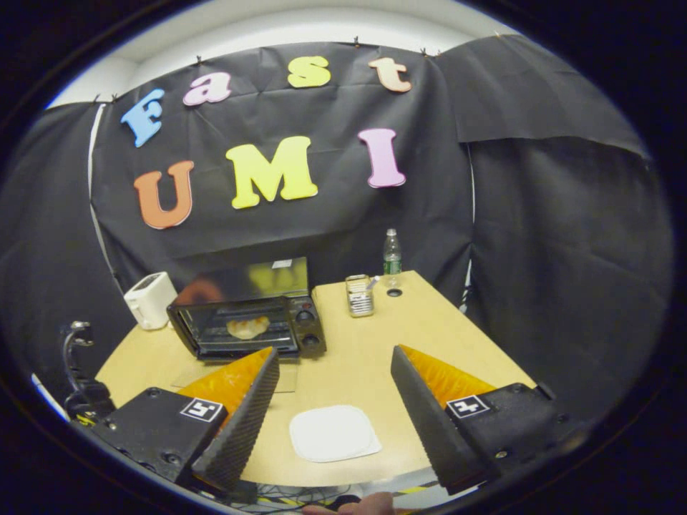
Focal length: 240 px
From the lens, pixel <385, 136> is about 35 in away.
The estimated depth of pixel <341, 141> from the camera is 34 in.
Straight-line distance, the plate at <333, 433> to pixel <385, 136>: 45 in.
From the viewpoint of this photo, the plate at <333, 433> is 11 in away.
